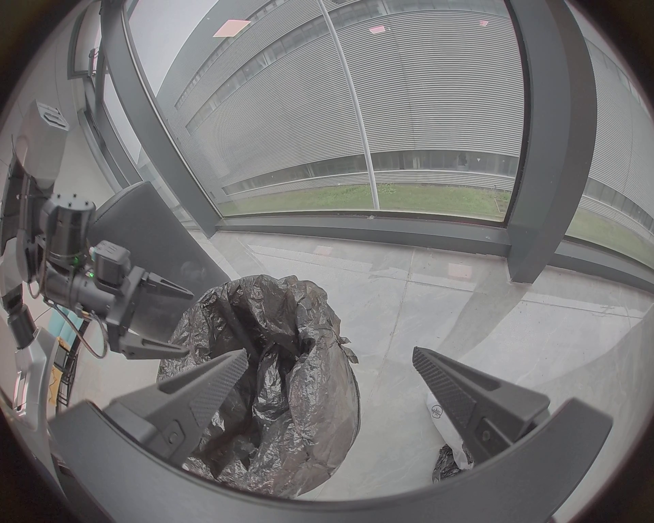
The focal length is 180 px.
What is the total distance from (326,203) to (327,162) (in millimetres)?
155

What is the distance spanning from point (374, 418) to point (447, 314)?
0.824 feet

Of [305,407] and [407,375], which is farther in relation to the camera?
[407,375]

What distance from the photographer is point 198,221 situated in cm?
91.7

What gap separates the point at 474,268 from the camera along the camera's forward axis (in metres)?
0.364

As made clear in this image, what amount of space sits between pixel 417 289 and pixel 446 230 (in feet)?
0.611

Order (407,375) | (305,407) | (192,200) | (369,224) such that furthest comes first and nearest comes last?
(192,200)
(369,224)
(407,375)
(305,407)

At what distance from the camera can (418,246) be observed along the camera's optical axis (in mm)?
469

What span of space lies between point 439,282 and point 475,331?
140 millimetres

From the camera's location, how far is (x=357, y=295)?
0.432m

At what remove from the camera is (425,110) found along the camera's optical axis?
0.935 ft

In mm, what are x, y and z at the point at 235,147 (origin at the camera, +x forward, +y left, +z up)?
(588, 358, 459)

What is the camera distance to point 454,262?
15.64 inches

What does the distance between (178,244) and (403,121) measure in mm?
611

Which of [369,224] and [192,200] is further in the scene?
[192,200]

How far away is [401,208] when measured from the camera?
0.503m

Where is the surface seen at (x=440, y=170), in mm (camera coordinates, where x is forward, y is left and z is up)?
(370, -293, 232)

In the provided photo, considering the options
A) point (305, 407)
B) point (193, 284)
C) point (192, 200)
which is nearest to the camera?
point (305, 407)

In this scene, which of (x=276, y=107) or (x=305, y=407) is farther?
(x=276, y=107)

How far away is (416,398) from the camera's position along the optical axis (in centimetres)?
24.4

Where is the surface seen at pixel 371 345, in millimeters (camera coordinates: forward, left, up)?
(340, -96, -171)

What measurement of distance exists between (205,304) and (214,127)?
754 mm

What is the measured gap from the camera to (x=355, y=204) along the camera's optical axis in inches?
22.56
